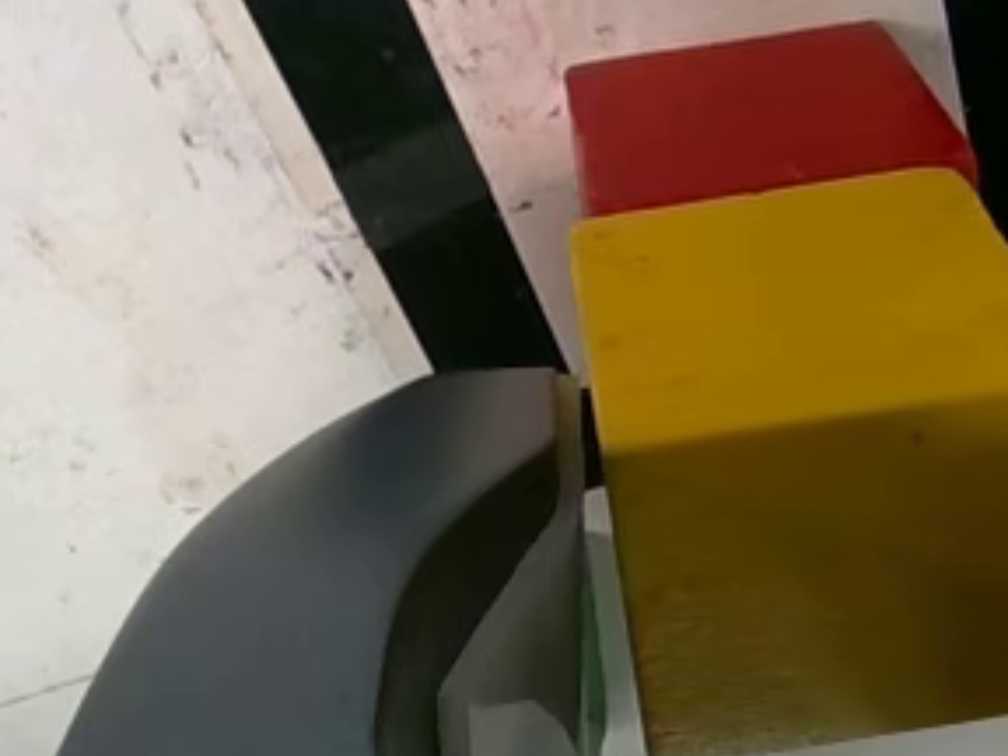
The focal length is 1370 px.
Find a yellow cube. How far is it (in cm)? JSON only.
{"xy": [834, 372], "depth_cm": 10.6}
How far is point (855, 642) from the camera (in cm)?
11.6
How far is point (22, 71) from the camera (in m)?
0.165
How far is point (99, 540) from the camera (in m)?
0.213
